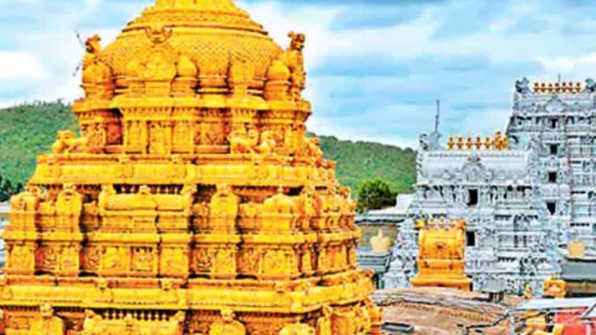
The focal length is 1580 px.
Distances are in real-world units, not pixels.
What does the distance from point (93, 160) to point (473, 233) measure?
33946 millimetres

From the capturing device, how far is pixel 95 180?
79.5ft

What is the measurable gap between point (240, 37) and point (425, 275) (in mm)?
16262

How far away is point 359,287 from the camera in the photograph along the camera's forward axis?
24.9 m

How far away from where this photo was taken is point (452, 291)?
126 ft

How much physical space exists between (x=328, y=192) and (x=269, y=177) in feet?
5.06

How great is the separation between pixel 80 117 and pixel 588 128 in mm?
42792

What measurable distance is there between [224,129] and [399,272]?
110ft

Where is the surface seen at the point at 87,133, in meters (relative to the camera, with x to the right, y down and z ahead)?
(-3.37, -0.55, 25.35)

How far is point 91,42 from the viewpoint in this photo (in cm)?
2529

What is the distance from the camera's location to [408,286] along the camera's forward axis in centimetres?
5476

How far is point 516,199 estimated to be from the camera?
5719 centimetres

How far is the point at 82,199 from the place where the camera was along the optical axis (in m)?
24.1

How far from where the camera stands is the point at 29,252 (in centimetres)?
2404

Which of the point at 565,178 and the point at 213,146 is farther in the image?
the point at 565,178

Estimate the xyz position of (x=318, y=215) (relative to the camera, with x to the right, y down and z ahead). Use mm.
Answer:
(309, 732, 24027)

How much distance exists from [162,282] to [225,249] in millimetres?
1050

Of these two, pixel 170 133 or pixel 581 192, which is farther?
pixel 581 192

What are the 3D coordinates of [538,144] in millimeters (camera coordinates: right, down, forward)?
(9630, -924, 63167)

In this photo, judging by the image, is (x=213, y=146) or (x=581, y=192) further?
(x=581, y=192)

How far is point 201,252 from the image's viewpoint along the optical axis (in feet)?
77.2
